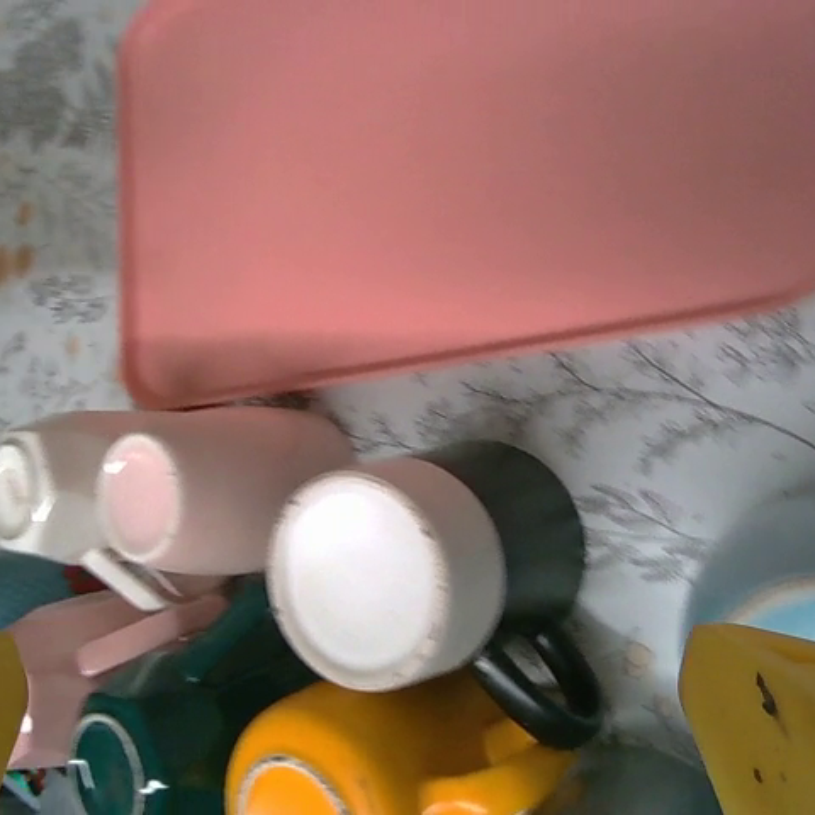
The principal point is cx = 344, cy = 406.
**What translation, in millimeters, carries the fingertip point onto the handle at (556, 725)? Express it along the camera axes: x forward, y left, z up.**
(118, -67, -67)

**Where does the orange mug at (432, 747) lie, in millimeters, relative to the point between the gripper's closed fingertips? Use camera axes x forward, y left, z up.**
(130, -28, -80)

